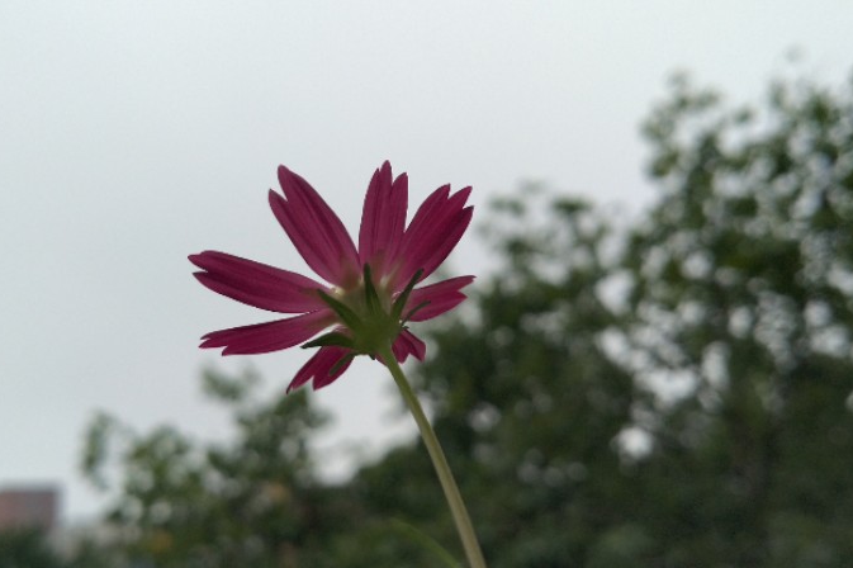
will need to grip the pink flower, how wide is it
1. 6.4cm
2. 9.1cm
1
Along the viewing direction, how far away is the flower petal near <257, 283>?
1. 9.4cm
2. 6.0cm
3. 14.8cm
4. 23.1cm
4
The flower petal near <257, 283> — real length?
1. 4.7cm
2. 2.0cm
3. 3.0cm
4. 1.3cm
3
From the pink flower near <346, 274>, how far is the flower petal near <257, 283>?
2.2cm
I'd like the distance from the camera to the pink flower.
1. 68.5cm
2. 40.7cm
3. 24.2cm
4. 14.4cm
3
